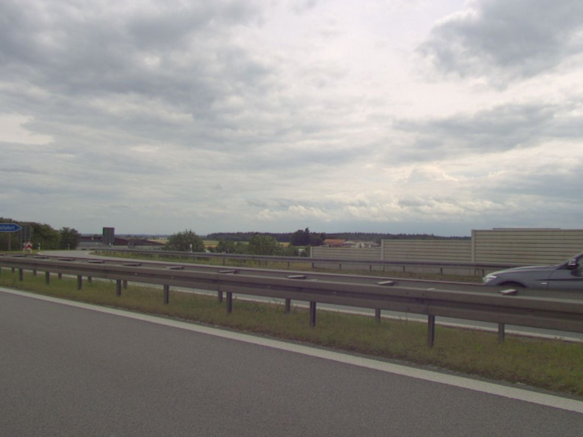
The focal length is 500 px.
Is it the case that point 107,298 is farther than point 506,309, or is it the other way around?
point 107,298

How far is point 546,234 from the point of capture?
21012 millimetres

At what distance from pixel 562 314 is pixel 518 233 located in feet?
60.1

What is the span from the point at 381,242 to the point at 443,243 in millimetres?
3512

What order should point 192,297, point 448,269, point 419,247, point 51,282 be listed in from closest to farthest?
point 192,297, point 51,282, point 448,269, point 419,247

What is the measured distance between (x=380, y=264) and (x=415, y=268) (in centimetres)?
191

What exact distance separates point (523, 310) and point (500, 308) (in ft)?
0.79

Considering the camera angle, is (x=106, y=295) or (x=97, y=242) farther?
(x=97, y=242)

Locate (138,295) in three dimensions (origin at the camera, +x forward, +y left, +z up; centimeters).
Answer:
(1268, 377, -186)

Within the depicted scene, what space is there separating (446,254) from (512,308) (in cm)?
1946

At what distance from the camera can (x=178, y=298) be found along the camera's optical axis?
486 inches

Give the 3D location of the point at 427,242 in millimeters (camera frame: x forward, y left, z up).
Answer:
(24759, -6798, -1184)

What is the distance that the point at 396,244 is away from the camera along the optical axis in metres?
26.0

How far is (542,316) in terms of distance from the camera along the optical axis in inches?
202

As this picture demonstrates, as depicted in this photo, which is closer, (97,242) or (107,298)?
(107,298)

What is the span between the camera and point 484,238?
74.9 ft

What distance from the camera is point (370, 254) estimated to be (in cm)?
2713

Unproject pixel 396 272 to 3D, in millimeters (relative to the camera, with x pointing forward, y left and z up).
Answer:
(25920, -5430, -2757)

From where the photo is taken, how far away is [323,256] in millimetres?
29248

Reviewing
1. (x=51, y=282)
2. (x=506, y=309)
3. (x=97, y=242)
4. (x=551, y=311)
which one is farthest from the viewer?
(x=97, y=242)

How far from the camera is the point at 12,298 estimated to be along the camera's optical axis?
1215 centimetres

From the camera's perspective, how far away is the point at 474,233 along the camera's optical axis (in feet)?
75.9

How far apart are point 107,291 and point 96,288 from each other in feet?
2.36
